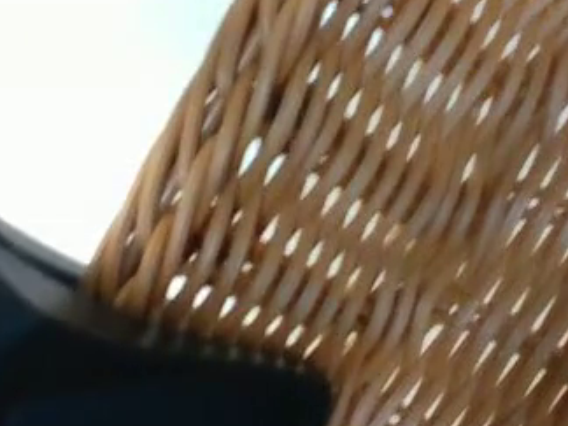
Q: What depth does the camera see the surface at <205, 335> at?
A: 18.9 centimetres
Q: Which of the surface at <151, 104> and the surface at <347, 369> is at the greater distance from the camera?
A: the surface at <151, 104>
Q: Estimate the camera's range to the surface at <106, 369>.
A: 17.2 centimetres
